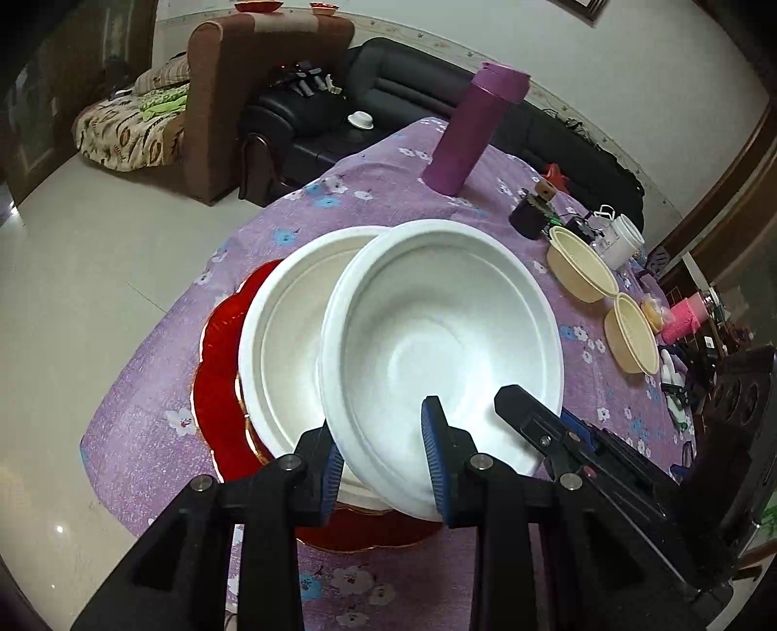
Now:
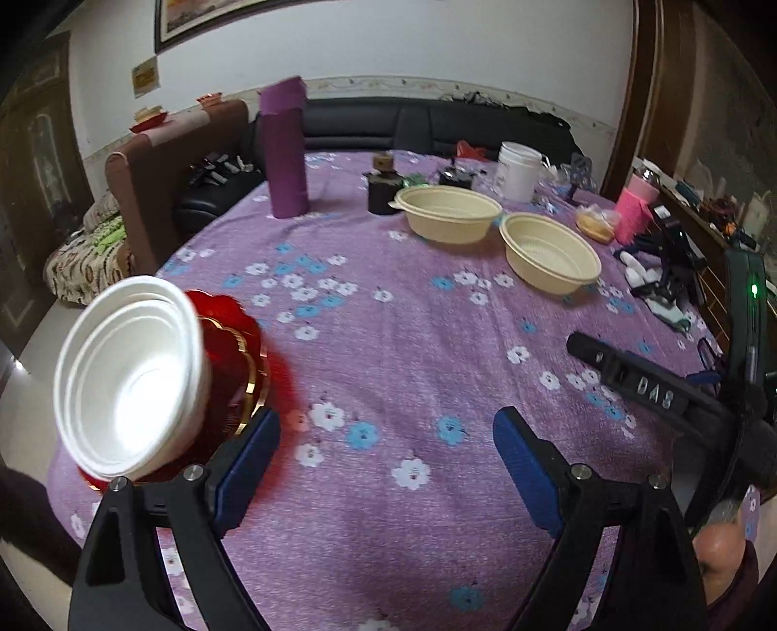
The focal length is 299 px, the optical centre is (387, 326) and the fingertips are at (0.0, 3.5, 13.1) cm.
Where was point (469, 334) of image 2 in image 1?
[581, 388]
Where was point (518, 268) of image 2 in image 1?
[613, 342]
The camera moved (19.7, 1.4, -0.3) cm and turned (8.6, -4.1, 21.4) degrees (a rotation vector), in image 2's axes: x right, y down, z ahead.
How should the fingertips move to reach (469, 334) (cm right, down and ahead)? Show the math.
Match in image 1: (581, 388)
Lens distortion: too large to triangulate
Estimated depth ≈ 28.0 cm
Right of the camera ≈ 7.9 cm
Down from the camera ≈ 0.8 cm
From the fingertips = (right, down, depth) − fingertips = (7.9, 0.8, 28.0) − (0.0, 3.5, 13.1) = (7.9, -2.7, 14.9) cm
Between the fingers? no
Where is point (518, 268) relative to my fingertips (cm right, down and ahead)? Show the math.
Match in image 1: (613, 342)
Lens distortion: too large to triangulate
Estimated depth ≈ 32.4 cm
Right of the camera ≈ 15.5 cm
Down from the camera ≈ -6.9 cm
From the fingertips = (right, down, depth) − fingertips = (15.5, -6.9, 32.4) − (0.0, 3.5, 13.1) = (15.5, -10.4, 19.3) cm
Between the fingers? no
